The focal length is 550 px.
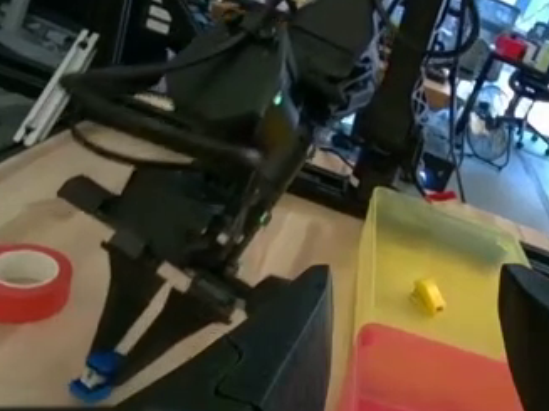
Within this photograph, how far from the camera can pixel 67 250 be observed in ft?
1.616

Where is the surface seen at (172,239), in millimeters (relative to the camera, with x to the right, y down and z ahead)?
(-54, 18, 313)

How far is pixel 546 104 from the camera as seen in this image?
3.881 m

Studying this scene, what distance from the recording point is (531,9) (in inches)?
150.76

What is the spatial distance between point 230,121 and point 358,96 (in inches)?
4.40

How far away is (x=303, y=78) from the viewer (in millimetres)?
351

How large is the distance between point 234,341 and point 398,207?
23.56 inches

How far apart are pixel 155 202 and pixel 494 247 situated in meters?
0.483

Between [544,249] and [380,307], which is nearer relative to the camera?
[380,307]

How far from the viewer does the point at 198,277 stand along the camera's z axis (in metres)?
0.328

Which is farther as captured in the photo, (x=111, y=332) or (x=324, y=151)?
(x=324, y=151)

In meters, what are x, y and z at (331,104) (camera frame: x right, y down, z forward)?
(0.038, -0.066, 0.358)

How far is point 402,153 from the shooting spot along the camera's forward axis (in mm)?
649

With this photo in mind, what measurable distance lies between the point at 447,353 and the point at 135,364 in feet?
0.715

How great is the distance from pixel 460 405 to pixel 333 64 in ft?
0.915

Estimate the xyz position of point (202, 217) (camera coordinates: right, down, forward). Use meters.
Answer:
(-0.037, 0.006, 0.306)

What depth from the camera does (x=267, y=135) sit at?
0.310m

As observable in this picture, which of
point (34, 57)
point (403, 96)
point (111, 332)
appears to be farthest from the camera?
point (34, 57)

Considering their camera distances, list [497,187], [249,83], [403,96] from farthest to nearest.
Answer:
[497,187], [403,96], [249,83]

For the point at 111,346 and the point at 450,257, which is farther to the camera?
the point at 450,257

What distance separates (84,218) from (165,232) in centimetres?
25.2

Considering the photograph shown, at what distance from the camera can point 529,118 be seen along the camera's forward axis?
3941 mm

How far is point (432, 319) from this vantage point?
0.539 m
